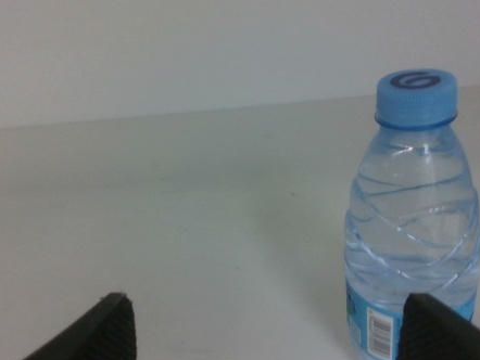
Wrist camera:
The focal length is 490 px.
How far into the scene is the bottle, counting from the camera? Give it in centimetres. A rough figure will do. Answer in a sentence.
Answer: I'd estimate 21 centimetres.
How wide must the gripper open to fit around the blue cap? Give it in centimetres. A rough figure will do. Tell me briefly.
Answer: Maybe 3 centimetres.
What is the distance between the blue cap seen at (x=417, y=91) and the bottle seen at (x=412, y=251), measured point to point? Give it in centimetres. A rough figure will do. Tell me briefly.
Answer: About 7 centimetres, straight-line.
